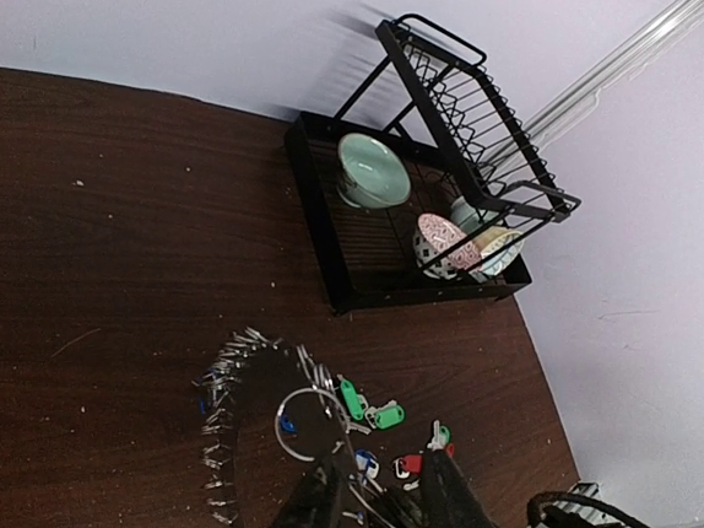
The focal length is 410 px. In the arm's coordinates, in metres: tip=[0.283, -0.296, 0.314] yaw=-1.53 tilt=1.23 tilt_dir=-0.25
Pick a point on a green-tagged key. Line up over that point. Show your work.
Green-tagged key: pixel (347, 388)
Where the gripper would land: (167, 496)
Error right in the picture ≈ 0.172 m
Error up in the picture ≈ 0.151 m
Picture right, in the arm's axes = (cos(yaw), sin(yaw)) = (cos(-1.53), sin(-1.53)) = (0.041, -0.999)
Picture up, in the arm's axes = (-sin(yaw), cos(yaw)) = (0.999, 0.041)
Move = error right * picture right + error up * picture up = 0.172 * (0.041, -0.999) + 0.151 * (0.999, 0.041) = (0.158, -0.166) m
Target = tip + move = (0.283, -0.296) + (0.158, -0.166) = (0.441, -0.462) m
Length of the move = sqrt(0.158^2 + (-0.166)^2) = 0.229 m
Lined up to begin with (within 0.02 m)? 0.229 >= 0.02, so no
